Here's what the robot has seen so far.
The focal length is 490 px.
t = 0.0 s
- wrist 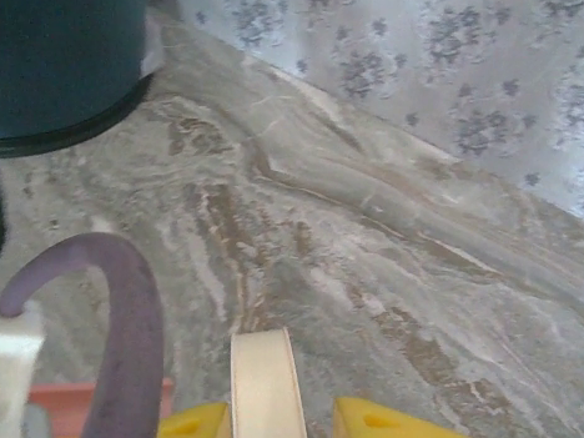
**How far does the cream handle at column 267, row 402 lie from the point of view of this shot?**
approx. 0.095 m

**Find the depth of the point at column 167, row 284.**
approx. 0.309 m

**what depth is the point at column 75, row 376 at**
approx. 0.260 m

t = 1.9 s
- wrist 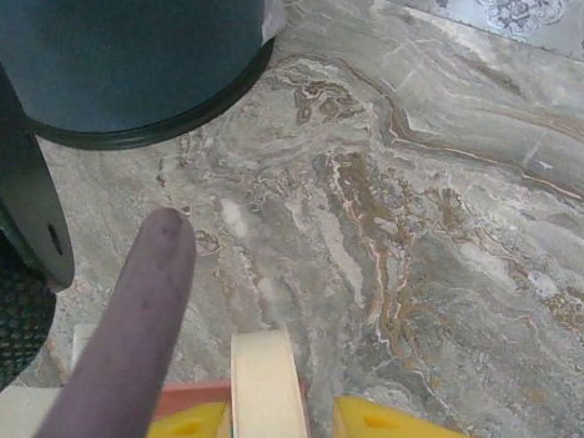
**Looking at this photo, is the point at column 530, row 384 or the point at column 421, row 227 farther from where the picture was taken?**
the point at column 421, row 227

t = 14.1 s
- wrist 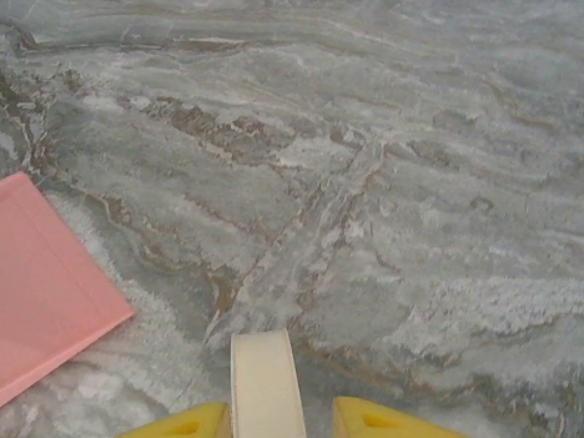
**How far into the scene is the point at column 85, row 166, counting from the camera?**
approx. 0.350 m

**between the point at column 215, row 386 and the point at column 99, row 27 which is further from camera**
the point at column 99, row 27

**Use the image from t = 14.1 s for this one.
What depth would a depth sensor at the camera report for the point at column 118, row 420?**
approx. 0.249 m

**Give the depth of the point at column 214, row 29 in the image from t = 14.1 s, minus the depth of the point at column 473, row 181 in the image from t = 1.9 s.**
0.120 m

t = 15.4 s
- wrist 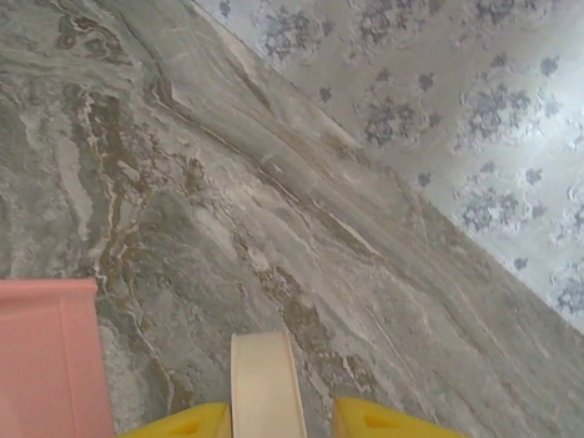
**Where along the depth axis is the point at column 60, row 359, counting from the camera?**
approx. 0.204 m

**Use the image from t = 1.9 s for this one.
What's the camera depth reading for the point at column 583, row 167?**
approx. 0.320 m

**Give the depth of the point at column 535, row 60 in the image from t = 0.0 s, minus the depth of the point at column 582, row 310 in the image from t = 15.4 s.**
-0.069 m

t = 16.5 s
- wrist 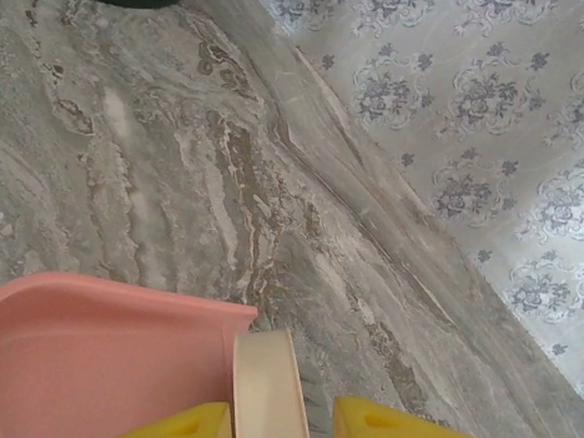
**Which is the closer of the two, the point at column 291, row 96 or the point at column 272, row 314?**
the point at column 272, row 314

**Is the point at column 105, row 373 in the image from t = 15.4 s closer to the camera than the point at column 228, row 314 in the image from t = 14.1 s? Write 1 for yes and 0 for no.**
1

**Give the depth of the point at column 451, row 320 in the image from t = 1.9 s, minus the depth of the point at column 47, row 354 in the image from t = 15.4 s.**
0.067 m

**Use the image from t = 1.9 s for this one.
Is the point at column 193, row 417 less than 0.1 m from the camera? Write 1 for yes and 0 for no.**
1

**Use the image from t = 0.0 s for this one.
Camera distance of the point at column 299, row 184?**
approx. 0.390 m

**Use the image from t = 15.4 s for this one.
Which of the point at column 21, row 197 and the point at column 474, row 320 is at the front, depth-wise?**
the point at column 21, row 197

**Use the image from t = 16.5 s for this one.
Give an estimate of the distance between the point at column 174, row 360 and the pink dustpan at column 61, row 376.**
approx. 0.045 m

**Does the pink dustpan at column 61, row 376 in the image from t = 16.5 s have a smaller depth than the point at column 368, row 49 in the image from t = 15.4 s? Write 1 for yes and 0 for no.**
1

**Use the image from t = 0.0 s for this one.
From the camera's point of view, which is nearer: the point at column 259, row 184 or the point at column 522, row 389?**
the point at column 522, row 389

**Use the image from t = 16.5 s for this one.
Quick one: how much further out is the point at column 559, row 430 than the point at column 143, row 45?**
approx. 0.103 m

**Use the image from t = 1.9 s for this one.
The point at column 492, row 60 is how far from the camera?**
approx. 0.382 m

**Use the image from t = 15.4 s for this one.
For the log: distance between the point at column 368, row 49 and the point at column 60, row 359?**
approx. 0.325 m

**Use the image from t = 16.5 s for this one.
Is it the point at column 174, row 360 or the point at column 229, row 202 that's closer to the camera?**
the point at column 174, row 360

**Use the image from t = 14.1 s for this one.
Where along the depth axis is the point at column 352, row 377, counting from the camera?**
approx. 0.261 m

